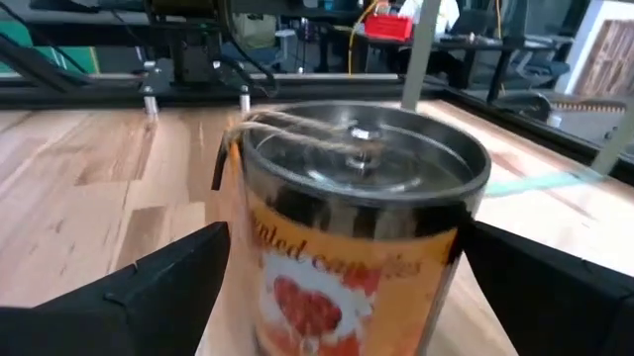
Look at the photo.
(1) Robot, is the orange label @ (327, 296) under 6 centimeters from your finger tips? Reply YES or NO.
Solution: YES
